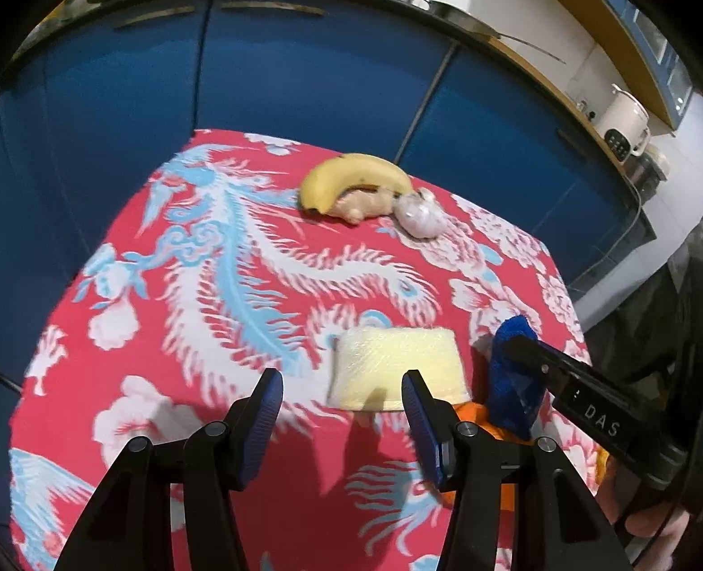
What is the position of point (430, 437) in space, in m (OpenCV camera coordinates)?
(0.025, 0.047, 0.076)

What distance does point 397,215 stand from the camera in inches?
10.38

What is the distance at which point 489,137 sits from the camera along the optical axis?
44.3 cm

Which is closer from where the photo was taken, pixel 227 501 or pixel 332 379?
pixel 227 501

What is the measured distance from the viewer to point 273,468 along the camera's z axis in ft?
0.383

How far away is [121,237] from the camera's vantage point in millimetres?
166

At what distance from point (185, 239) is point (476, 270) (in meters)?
0.275

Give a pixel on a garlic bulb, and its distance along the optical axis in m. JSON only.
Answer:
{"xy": [418, 216], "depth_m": 0.249}

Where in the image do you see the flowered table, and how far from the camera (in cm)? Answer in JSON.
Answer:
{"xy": [171, 311], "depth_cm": 14.9}

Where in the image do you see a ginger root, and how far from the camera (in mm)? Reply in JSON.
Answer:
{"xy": [362, 205], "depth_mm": 242}

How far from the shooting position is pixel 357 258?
0.226 m

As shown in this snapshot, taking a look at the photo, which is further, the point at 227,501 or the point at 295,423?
the point at 295,423

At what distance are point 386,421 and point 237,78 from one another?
483mm

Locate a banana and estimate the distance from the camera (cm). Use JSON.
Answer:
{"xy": [351, 178], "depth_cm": 26.1}

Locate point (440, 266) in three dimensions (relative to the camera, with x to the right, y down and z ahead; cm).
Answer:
(8.5, -1.9, 25.7)

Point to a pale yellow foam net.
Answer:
[396,376]

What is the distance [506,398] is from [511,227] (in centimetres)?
32.9

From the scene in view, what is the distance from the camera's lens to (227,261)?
18.5cm

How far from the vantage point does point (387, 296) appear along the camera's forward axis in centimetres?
21.2

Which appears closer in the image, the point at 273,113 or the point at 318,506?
the point at 318,506

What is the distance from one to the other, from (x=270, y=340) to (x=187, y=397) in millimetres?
62

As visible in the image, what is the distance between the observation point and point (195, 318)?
0.152 m
